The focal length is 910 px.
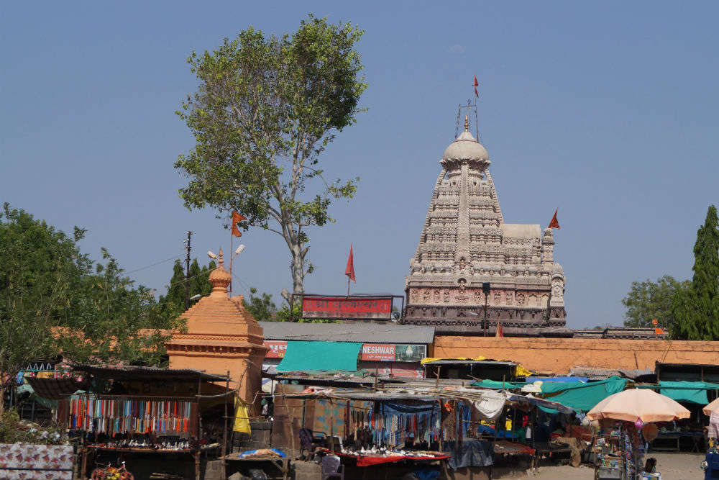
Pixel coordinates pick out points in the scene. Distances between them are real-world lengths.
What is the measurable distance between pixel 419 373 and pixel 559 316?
3844cm

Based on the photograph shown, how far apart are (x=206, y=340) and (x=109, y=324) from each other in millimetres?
2966

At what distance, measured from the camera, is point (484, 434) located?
2588 cm

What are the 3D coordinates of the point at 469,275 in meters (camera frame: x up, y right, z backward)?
(-2.85, 8.68, -71.75)

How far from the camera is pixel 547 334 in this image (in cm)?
5719

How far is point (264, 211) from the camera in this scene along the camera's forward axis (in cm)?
3875

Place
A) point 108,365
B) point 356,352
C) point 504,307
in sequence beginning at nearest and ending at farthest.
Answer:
point 108,365, point 356,352, point 504,307

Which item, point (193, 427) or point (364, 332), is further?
point (364, 332)

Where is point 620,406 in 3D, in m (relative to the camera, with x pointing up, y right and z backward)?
(-3.25, 5.12, -17.77)

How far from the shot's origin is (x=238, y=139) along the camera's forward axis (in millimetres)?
38438

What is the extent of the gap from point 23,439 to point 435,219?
58.0 m

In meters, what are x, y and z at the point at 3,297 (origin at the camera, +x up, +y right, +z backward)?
(-1.56, -9.63, -24.52)

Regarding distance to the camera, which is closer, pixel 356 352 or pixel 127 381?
pixel 127 381

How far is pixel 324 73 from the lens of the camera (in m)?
38.4

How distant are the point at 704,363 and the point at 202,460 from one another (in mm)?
19563

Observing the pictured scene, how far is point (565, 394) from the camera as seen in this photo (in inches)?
1047

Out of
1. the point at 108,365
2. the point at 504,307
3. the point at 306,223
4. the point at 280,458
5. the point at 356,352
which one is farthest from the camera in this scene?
the point at 504,307

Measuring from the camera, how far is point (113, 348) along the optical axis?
24.1 meters

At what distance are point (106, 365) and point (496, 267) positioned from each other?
171ft

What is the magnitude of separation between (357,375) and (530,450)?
623 cm

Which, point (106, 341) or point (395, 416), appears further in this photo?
point (106, 341)

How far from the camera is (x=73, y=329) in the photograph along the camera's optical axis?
24750 mm

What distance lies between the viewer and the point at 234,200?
129ft
